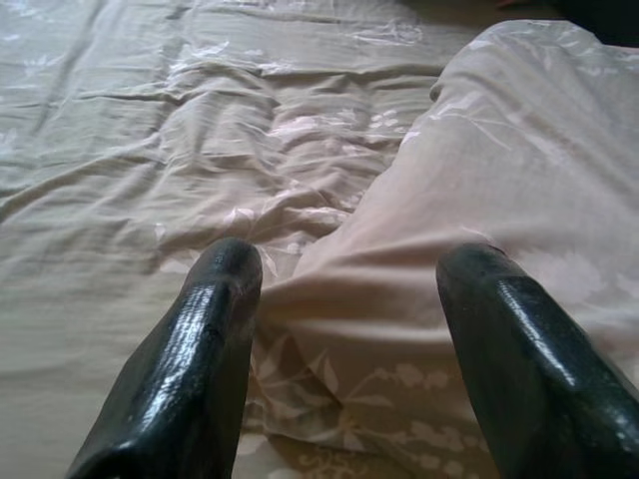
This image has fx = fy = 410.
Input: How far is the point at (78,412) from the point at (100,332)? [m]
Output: approx. 0.064 m
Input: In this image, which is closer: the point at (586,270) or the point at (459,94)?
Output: the point at (586,270)
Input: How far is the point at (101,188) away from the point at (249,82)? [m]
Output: approx. 0.280 m
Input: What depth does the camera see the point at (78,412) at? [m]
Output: approx. 0.300 m
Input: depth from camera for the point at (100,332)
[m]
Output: approx. 0.341 m
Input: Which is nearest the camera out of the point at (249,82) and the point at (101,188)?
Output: the point at (101,188)
